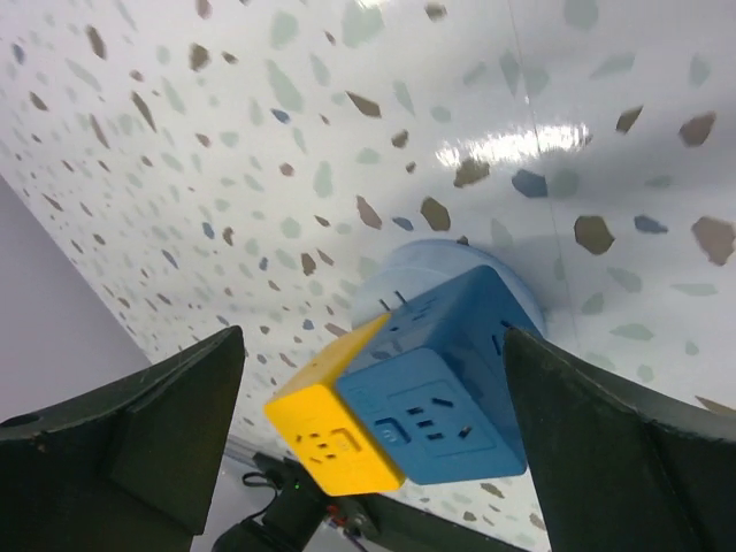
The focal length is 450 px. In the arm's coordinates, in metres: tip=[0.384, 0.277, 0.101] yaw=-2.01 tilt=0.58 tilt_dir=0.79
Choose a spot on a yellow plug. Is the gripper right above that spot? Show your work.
Yellow plug: pixel (340, 454)
Spot straight below the gripper: (477, 216)
Error right in the picture: about -0.014 m
Error up in the picture: about -0.079 m
Picture right, in the arm's axes = (cos(yaw), sin(yaw)) = (cos(-2.01), sin(-2.01)) = (-0.425, -0.905)
Picture up, in the arm's axes = (-sin(yaw), cos(yaw)) = (0.905, -0.425)
Move = error right * picture right + error up * picture up = -0.014 * (-0.425, -0.905) + (-0.079) * (0.905, -0.425) = (-0.066, 0.046) m
Target = tip + move = (0.384, 0.277) + (-0.066, 0.046) = (0.318, 0.323) m
Length of the move = sqrt((-0.066)^2 + 0.046^2) = 0.080 m
Lined up (within 0.02 m)? 0.080 >= 0.02, so no
